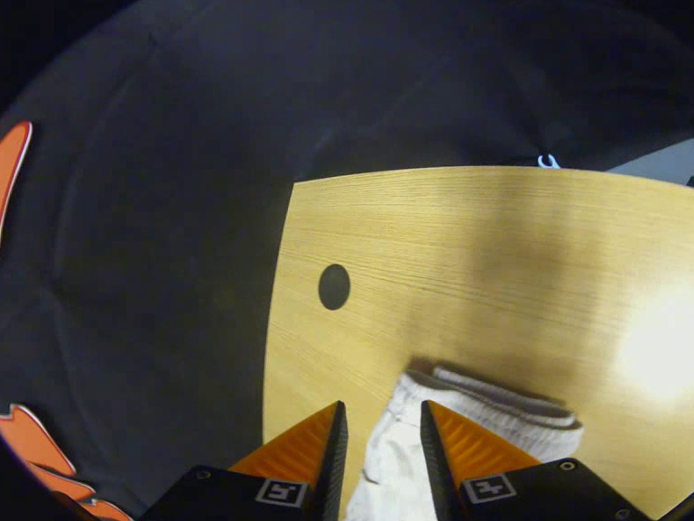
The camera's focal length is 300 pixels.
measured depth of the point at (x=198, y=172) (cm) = 31.8
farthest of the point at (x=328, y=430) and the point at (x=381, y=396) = point at (x=381, y=396)
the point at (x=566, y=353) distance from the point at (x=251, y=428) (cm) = 49.8
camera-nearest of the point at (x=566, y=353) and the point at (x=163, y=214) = point at (x=566, y=353)
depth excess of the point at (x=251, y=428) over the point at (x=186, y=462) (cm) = 11.1
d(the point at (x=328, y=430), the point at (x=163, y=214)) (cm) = 31.8
